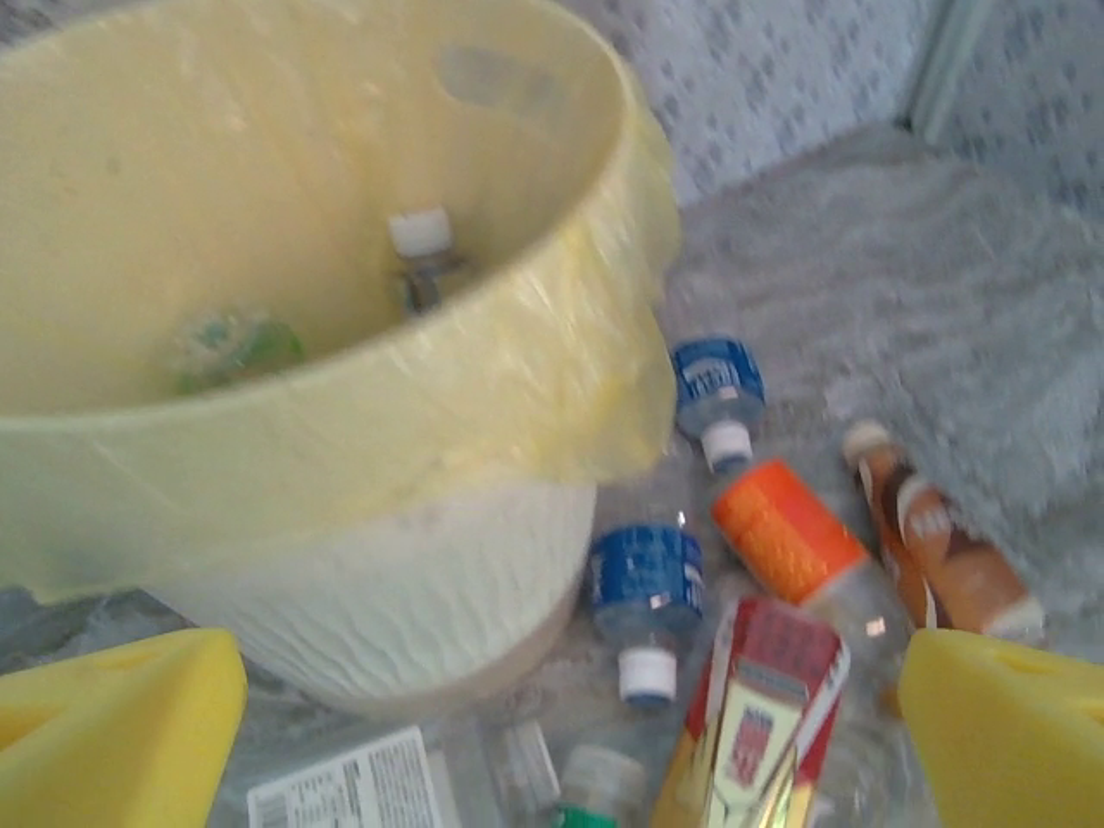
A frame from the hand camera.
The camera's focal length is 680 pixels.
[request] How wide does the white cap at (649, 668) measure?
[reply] Somewhere near 0.029 m.
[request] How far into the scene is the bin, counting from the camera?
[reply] It's 0.193 m away.
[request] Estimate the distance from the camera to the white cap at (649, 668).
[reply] It's roughly 0.351 m from the lens.
